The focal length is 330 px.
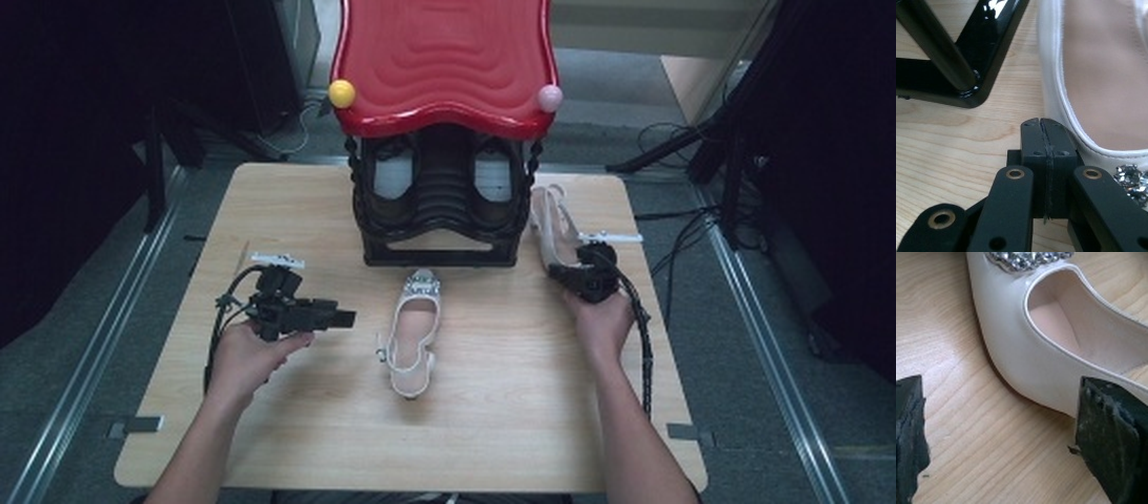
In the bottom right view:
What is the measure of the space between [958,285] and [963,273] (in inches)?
0.47

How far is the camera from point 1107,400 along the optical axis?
0.309ft

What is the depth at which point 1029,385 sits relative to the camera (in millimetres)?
186

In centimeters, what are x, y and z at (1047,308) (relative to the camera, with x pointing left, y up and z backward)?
(-1.7, 4.9, -24.2)

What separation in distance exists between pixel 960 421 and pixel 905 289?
84mm

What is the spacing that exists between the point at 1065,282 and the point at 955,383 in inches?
3.90

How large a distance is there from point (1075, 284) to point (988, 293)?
0.061 metres

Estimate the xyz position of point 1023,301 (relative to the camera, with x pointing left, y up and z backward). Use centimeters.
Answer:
(0.0, 4.1, -18.2)

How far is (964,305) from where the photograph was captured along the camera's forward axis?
208mm

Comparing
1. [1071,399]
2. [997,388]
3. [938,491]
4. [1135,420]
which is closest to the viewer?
[1135,420]

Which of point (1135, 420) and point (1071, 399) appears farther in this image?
point (1071, 399)

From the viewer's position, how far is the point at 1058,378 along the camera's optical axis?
17.6 cm

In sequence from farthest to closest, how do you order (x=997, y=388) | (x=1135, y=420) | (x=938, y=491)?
(x=997, y=388), (x=938, y=491), (x=1135, y=420)

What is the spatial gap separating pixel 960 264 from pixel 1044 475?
0.146 metres

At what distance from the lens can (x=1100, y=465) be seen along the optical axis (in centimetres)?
9.7

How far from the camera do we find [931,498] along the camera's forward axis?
14.8 cm

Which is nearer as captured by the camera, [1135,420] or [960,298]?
[1135,420]

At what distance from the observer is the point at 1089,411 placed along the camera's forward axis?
4.08 inches

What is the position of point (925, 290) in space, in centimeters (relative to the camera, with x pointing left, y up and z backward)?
(5.8, 5.3, -19.4)

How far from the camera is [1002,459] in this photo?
0.592 ft

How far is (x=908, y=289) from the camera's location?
0.187 metres

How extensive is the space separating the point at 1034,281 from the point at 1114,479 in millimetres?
128

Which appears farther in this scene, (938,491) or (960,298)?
(960,298)
